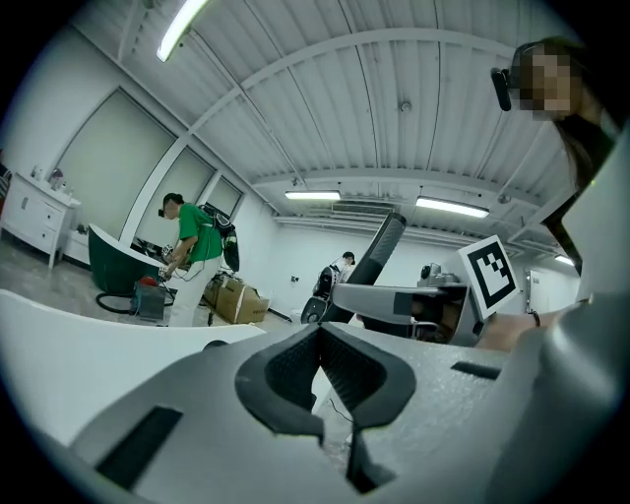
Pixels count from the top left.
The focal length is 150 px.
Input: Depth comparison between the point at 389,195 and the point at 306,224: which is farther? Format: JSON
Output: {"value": "point at 306,224"}
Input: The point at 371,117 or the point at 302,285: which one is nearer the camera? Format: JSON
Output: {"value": "point at 371,117"}
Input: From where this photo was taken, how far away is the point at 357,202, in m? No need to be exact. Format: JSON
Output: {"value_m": 2.9}
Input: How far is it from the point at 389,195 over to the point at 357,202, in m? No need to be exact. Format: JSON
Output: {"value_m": 0.6}
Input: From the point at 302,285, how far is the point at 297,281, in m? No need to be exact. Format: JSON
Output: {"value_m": 0.2}
